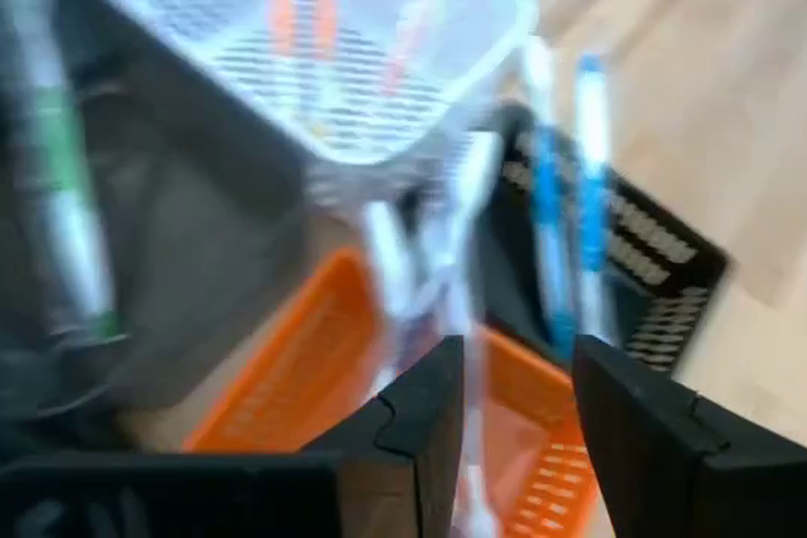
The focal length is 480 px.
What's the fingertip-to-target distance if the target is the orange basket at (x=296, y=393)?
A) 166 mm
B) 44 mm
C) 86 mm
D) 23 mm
A
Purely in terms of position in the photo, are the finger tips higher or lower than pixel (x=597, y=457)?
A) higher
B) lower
A
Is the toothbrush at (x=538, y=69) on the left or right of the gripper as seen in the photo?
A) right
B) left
A
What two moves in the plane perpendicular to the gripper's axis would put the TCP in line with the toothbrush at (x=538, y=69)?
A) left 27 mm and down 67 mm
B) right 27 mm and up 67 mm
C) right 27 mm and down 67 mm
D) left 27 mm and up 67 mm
B
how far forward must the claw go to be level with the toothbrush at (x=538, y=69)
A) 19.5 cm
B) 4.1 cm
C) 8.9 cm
A
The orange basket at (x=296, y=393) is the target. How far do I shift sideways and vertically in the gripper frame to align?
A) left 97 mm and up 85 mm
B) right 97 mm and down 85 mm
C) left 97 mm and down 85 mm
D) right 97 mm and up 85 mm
C
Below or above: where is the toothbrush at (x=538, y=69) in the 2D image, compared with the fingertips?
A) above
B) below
A
